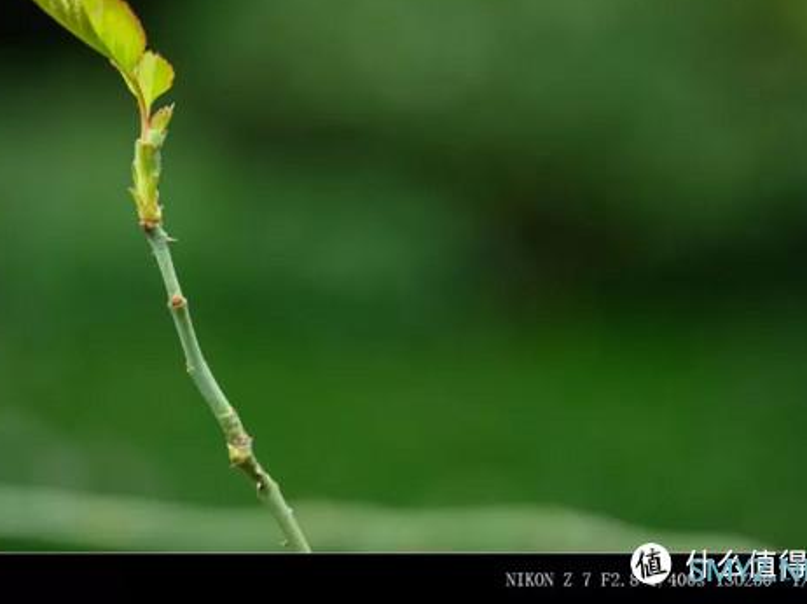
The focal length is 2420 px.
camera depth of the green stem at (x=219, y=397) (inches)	15
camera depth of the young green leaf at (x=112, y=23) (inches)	15
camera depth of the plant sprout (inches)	16
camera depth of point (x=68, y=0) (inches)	15
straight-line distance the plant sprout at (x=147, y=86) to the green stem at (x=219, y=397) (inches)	2
